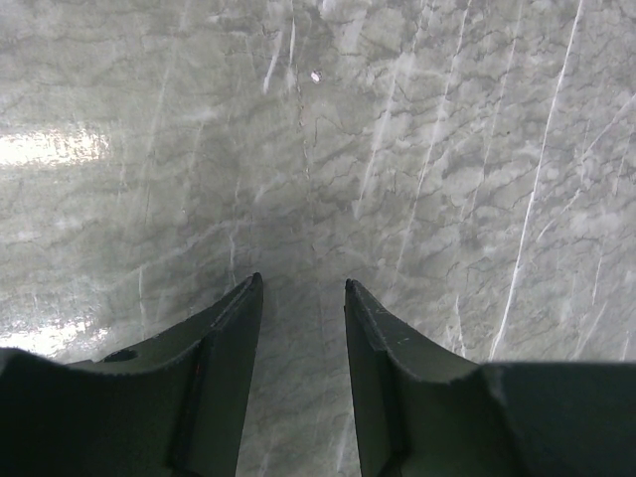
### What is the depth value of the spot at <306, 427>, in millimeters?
About 168 millimeters.

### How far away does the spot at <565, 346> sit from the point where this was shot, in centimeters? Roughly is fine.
Depth: 24 centimeters.

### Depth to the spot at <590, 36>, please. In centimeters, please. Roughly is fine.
It's roughly 22 centimeters from the lens.

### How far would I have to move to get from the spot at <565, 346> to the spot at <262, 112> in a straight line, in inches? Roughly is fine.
Roughly 9 inches.

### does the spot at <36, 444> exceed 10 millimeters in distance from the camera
Yes.

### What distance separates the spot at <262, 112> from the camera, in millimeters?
Around 149 millimeters.

